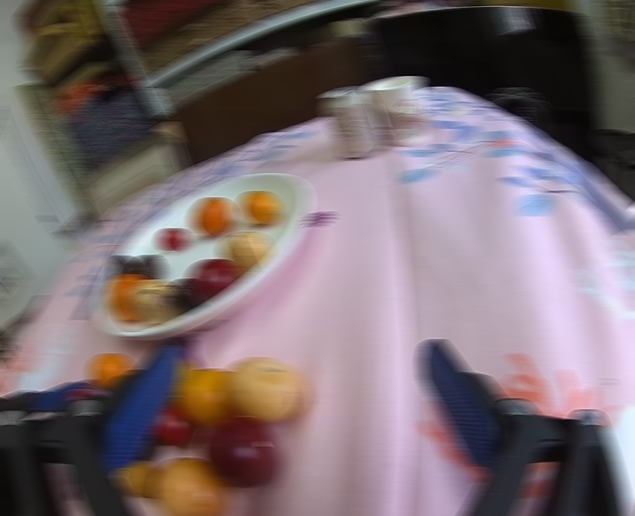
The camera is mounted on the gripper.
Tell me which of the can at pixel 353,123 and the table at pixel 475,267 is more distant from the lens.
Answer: The can.
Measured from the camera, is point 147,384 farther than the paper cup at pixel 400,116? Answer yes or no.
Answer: No.
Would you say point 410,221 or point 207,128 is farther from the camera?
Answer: Point 207,128.
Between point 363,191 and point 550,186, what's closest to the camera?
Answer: Point 550,186.
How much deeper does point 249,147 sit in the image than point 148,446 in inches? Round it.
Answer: 17 in.
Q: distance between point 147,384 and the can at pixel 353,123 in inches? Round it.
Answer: 14 in.
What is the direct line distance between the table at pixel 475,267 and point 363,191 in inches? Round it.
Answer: 6 in.
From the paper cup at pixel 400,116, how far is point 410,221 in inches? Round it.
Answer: 7 in.
